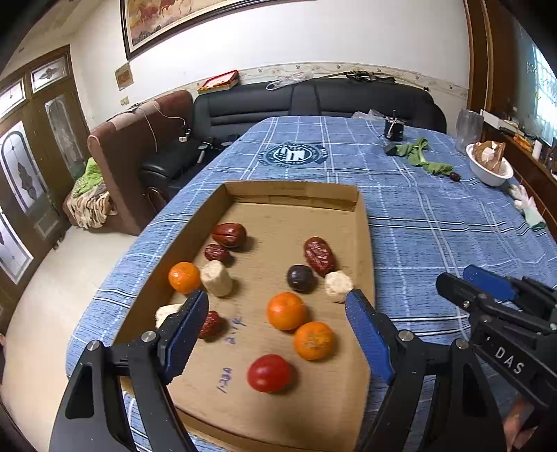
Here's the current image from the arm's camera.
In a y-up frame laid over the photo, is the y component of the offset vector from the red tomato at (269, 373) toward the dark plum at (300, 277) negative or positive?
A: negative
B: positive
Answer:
B
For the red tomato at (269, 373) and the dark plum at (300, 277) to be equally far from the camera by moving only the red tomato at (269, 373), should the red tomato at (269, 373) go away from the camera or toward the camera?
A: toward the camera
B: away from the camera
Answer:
B
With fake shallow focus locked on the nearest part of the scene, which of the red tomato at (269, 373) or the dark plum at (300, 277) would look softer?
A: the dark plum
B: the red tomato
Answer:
A
